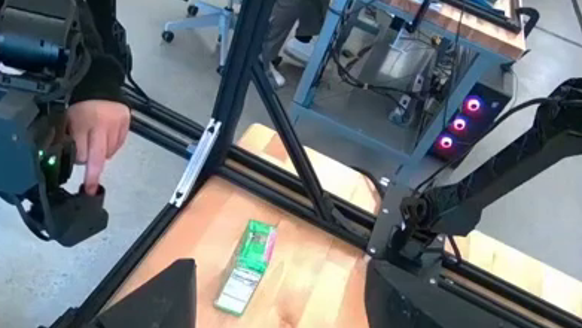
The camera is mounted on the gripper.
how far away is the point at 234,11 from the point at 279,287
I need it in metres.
2.416 m
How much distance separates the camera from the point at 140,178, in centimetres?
191.5 cm
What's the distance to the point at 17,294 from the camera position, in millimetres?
1397 mm
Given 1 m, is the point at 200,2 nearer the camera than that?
nope
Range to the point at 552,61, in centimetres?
426.7 cm
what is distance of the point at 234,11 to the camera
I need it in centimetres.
286.0 cm
